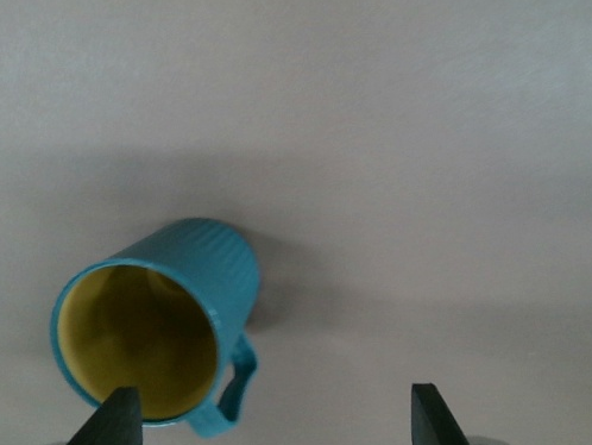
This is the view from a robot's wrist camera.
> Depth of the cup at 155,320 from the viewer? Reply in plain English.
Approximately 27.5 cm.
